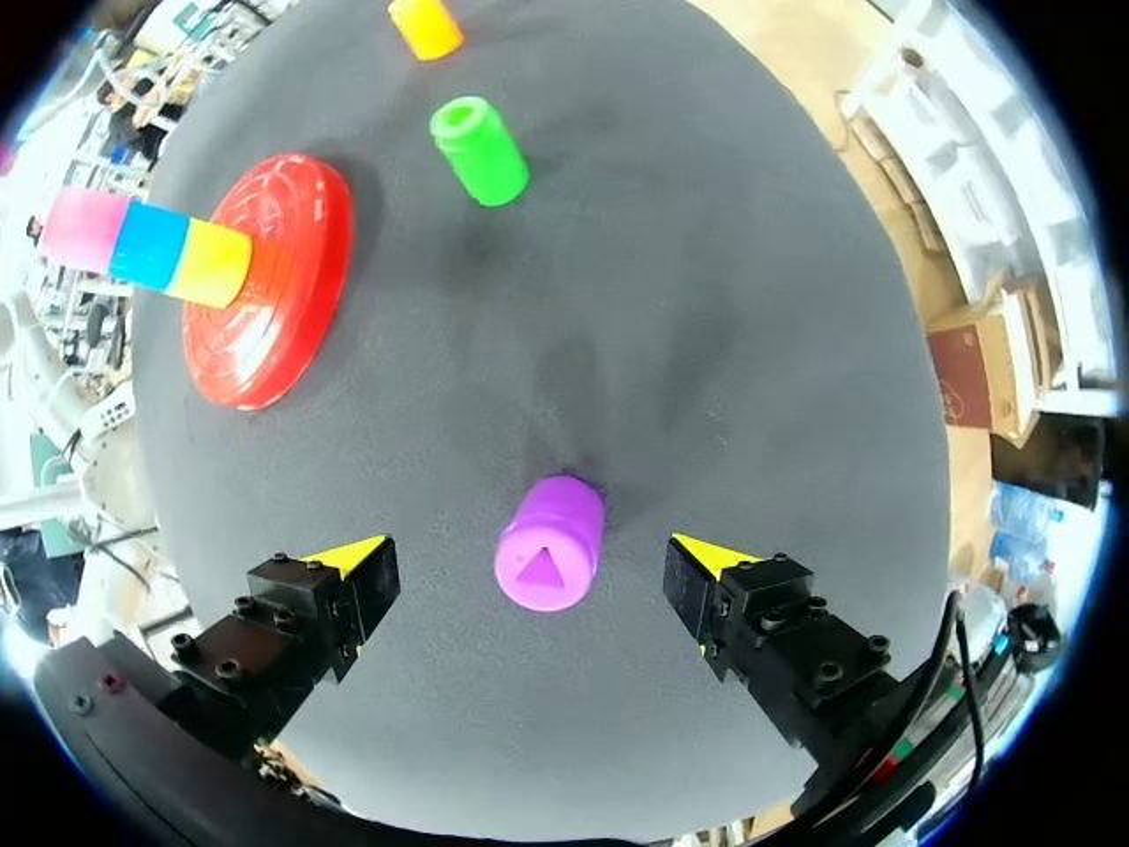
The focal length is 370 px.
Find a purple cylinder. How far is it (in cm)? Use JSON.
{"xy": [549, 544], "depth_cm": 10.1}
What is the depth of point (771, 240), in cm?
13.1
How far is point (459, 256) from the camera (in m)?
0.160
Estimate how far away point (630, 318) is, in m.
0.147
